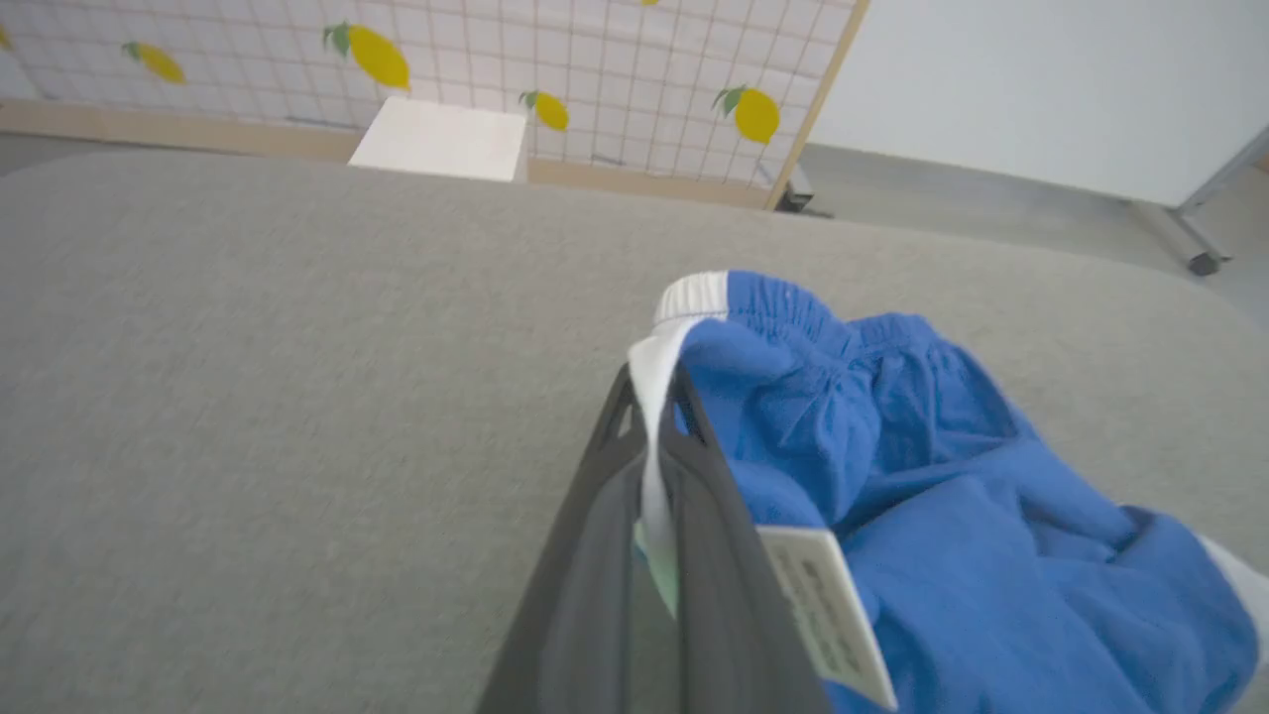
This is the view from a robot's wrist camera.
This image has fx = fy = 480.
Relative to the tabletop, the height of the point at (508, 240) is 0.000 meters.
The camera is 0.206 meters above the tabletop.
